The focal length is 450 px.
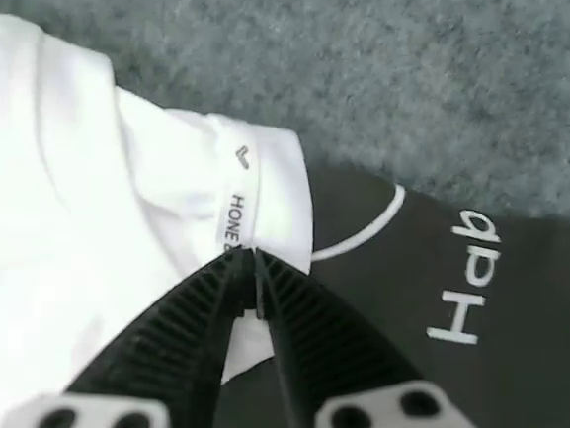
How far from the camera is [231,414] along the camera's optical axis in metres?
0.139

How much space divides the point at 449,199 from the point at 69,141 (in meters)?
0.128

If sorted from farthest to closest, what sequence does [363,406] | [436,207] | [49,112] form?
[436,207], [49,112], [363,406]

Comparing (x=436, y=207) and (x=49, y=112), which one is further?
(x=436, y=207)

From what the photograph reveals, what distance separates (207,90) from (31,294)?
0.255 feet

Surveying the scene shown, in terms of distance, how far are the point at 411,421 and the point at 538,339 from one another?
0.357ft

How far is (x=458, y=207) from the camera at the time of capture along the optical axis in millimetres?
168

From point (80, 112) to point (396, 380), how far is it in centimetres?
10.2

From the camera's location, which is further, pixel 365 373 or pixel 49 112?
pixel 49 112

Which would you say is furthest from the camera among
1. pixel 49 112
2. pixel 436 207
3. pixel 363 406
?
pixel 436 207

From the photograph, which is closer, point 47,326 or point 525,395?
point 47,326

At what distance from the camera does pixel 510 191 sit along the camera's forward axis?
17.1cm

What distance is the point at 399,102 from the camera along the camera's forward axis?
15.5 cm

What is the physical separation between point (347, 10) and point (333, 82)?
0.023 metres

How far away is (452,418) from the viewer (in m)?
0.074

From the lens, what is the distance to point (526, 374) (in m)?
0.158

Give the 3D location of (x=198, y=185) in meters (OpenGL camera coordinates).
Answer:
(-0.025, 0.008, -0.128)

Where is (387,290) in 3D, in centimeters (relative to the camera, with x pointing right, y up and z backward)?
(3.3, -2.4, -14.5)

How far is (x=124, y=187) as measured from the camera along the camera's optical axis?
0.123 m

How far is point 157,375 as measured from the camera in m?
0.086

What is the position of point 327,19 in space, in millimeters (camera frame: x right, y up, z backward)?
(14, 63, -145)

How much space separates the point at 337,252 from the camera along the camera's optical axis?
0.470ft

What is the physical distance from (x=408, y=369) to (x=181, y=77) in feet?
0.346
